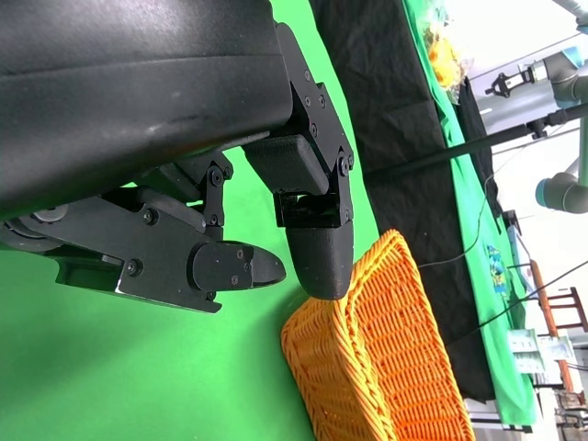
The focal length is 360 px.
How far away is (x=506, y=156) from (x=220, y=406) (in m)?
1.82

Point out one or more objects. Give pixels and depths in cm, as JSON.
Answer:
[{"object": "basket", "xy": [386, 368], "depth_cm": 40.7}]

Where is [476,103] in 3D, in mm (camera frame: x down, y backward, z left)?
(-389, -1180, -581)

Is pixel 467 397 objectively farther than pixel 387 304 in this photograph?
Yes

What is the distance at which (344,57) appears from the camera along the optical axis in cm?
79.3

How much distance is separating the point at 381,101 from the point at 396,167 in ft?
0.48

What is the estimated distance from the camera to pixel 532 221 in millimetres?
1718

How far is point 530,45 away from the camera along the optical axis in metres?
1.45

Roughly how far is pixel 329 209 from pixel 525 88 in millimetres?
1372

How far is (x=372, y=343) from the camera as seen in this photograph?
406 mm

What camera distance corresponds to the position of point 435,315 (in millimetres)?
846

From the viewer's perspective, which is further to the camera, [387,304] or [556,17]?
[556,17]

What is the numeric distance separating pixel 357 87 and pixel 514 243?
992 millimetres

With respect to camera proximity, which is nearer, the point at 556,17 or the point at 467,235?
the point at 467,235

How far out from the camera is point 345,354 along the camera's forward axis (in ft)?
0.77

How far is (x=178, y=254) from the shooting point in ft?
0.31

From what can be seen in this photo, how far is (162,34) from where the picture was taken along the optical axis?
0.190 ft

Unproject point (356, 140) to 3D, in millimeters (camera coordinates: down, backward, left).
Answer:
(-187, -831, -131)
